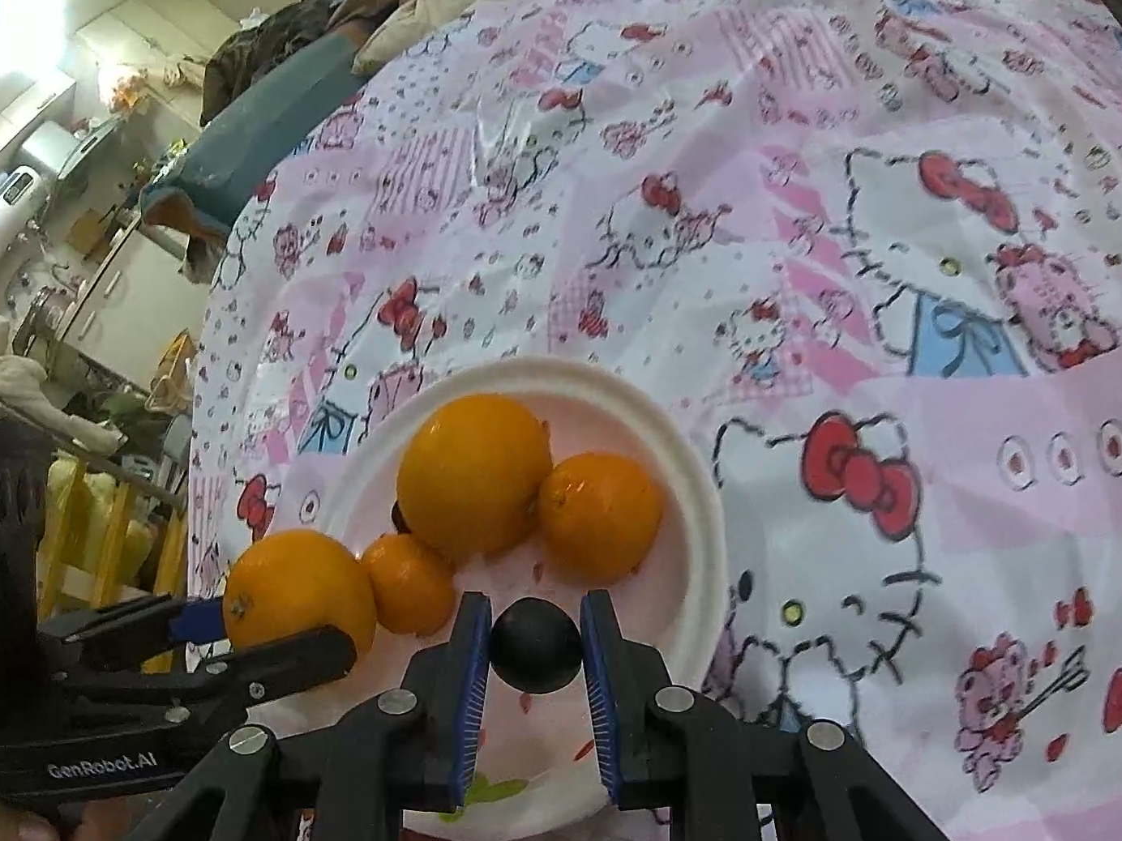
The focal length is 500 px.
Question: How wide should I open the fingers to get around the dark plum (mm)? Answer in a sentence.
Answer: I'd say 24 millimetres.

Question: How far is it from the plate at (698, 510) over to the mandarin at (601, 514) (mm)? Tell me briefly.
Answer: Just about 31 millimetres.

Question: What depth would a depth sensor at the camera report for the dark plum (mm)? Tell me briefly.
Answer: Roughly 111 millimetres.

